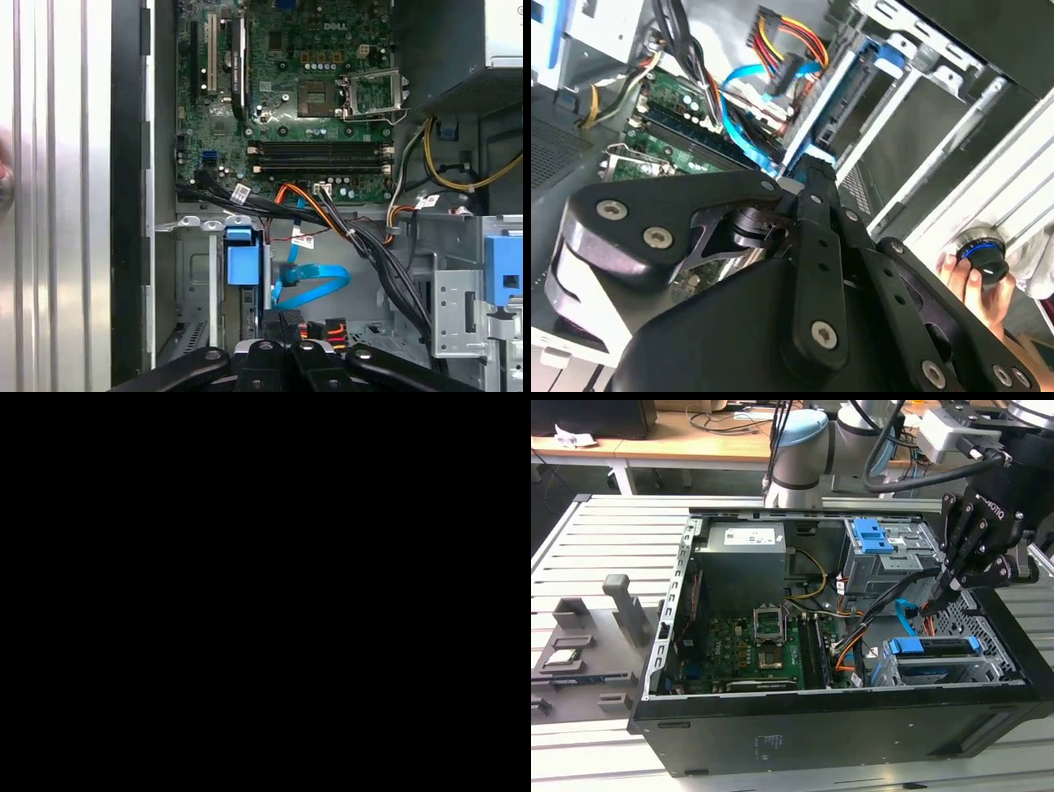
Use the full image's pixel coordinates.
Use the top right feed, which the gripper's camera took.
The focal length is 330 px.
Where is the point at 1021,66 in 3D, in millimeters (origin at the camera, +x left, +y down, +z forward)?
(-124, -69, 173)

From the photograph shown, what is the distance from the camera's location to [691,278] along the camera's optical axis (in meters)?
0.450

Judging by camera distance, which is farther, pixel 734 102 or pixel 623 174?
pixel 623 174

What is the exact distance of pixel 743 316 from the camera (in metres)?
0.066

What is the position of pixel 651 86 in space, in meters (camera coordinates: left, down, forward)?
(0.146, -0.113, 0.337)

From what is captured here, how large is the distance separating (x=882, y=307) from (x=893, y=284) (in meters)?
0.012

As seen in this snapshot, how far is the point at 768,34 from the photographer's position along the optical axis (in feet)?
0.638

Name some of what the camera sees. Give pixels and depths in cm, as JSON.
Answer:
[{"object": "green board", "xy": [682, 103], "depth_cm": 34.4}]

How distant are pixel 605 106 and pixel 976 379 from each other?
395 mm

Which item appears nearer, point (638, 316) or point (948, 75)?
point (638, 316)

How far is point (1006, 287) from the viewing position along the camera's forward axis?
0.440m

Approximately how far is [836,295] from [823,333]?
0.012 metres

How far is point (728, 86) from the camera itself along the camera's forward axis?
353mm

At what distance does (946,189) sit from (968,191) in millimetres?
240

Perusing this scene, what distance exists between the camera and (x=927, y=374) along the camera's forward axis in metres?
0.065

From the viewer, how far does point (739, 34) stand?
0.325 m

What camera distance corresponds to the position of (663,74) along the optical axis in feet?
1.095

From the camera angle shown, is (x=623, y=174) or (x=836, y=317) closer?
(x=836, y=317)
